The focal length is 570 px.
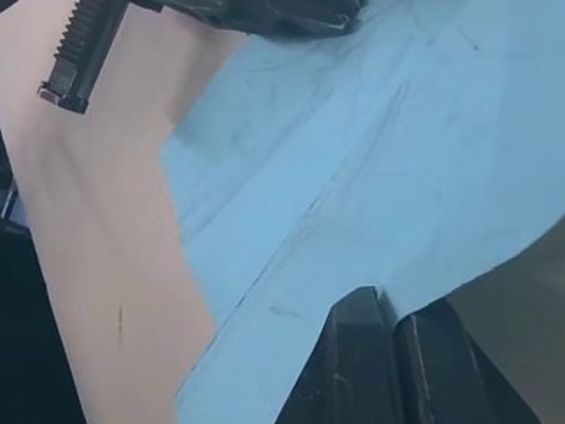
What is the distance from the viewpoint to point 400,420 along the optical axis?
0.202 ft

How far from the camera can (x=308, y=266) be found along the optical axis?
12.3 centimetres

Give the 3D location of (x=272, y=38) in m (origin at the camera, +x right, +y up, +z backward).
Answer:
(-0.003, 0.049, -0.162)

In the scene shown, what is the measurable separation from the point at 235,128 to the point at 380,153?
0.219 ft

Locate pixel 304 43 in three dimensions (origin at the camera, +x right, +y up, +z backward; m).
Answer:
(0.006, 0.044, -0.149)

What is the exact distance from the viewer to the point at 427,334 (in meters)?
0.071

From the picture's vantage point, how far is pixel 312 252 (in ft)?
0.405

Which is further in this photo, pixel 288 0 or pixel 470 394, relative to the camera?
pixel 288 0

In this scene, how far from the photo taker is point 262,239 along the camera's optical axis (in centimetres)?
14.0

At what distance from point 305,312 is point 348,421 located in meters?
0.060

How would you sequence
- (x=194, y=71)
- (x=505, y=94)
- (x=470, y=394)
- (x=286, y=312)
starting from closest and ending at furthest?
(x=470, y=394) < (x=505, y=94) < (x=286, y=312) < (x=194, y=71)

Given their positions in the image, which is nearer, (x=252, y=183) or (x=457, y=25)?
(x=457, y=25)

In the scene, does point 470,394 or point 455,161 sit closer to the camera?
point 470,394

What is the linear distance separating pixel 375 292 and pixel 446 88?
46 millimetres

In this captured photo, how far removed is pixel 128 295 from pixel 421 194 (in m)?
0.145

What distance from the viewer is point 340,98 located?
0.133 m

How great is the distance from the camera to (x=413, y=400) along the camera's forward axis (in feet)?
0.207

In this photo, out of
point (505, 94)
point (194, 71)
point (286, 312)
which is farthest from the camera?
point (194, 71)

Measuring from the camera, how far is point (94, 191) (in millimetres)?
257

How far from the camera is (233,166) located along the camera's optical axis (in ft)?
0.533

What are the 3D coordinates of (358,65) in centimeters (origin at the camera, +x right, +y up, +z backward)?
(1.8, 3.4, -13.0)

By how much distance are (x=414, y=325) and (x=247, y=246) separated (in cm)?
7.6

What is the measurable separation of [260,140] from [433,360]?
0.327 feet
